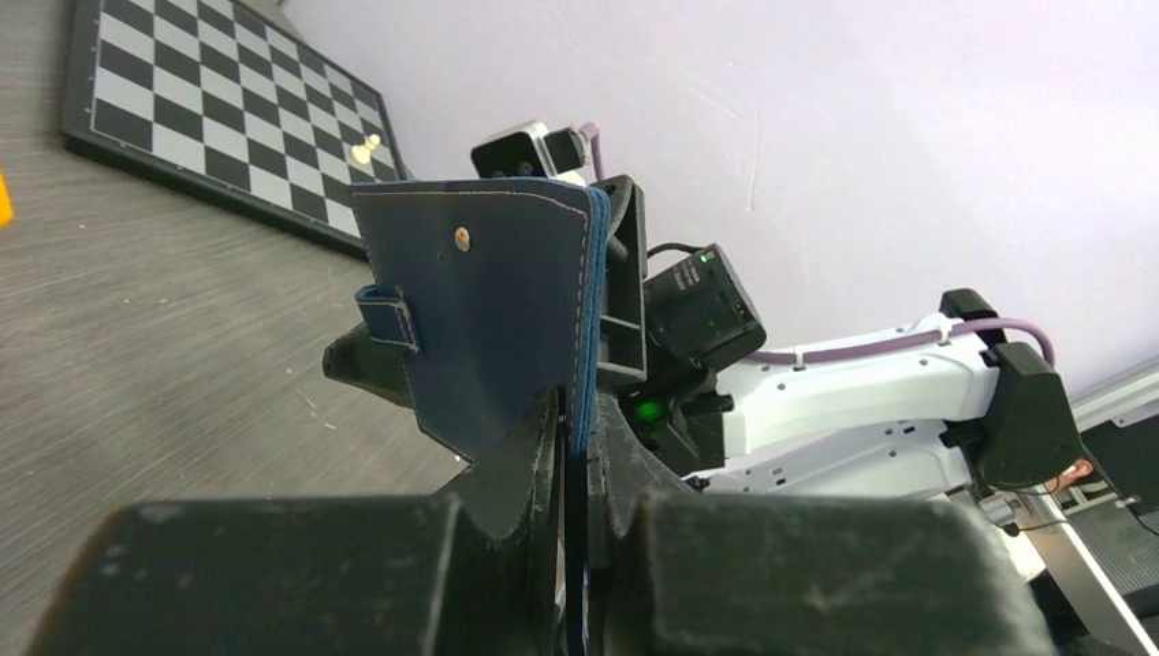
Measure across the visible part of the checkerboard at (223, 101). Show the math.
Physical size ≈ 30.7 cm
Endpoints: (73, 45), (400, 168)
Apparent size = √((400 − 73)² + (168 − 45)²) = 349 px
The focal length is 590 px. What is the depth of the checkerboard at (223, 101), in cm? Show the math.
Distance = focal length × physical size / apparent size = 590 × 30.7 / 349 = 51.9 cm
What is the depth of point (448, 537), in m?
0.037
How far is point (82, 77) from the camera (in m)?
0.409
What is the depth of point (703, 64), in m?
0.676
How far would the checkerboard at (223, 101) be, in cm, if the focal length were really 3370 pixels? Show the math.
Distance = focal length × physical size / apparent size = 3370 × 30.7 / 349 = 296.4 cm
